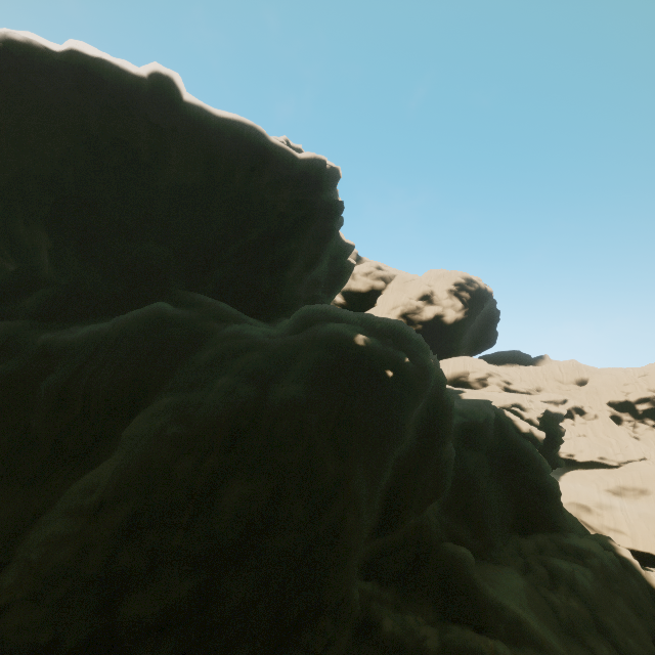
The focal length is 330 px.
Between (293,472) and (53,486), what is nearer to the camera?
(293,472)

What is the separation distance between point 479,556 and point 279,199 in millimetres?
31577

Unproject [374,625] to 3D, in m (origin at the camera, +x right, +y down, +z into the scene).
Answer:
(2.28, 14.63, 16.06)

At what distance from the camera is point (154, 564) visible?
11000 mm

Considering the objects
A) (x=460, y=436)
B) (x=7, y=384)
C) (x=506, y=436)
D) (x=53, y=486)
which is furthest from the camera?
(x=506, y=436)

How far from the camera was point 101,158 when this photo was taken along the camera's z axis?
2298 cm

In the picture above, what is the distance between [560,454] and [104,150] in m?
67.5

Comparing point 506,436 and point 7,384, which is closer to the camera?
point 7,384

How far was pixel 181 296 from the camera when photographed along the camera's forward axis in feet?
78.7

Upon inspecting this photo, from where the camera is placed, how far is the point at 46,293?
22594mm

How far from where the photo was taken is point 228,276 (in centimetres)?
2873

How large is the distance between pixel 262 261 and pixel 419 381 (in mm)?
18640

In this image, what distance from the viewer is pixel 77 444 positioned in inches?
662

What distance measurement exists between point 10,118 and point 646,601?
1987 inches

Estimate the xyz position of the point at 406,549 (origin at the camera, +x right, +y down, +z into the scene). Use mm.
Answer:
(4583, 12802, 18922)

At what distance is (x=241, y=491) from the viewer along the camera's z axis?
38.4 ft

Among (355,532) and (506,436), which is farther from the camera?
(506,436)

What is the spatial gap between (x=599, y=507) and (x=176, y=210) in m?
59.5

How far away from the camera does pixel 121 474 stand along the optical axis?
1235 centimetres

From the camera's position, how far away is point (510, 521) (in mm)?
25172

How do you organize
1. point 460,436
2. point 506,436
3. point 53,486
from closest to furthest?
point 53,486 → point 460,436 → point 506,436

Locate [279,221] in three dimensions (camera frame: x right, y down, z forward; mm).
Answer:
(-4364, -9713, 30031)

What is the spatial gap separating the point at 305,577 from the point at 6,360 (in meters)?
20.9
